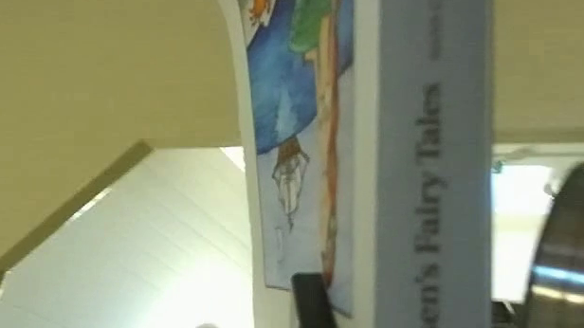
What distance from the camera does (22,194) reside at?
95.4 cm

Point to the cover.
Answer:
(293,81)

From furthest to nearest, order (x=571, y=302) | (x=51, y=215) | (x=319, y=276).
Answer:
(x=51, y=215), (x=571, y=302), (x=319, y=276)

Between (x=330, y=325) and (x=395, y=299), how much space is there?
1.05 inches

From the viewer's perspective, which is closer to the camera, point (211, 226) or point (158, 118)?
point (158, 118)

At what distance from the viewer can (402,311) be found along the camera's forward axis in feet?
0.36

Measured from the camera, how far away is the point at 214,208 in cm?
243.5

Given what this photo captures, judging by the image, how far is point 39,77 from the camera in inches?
42.25

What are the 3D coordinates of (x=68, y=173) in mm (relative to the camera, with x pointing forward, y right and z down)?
(935, -306, 12)

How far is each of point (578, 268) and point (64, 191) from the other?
2.105 feet

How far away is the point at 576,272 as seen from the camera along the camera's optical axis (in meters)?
0.56

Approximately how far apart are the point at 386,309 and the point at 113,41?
0.99 m

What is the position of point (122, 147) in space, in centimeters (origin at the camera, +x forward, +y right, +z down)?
(91.4, -22.5, -2.2)

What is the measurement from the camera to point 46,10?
3.790 feet

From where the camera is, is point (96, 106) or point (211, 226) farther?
point (211, 226)

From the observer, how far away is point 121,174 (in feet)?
3.01

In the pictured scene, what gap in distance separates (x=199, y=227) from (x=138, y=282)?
0.35m

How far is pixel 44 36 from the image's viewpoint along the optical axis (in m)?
1.12
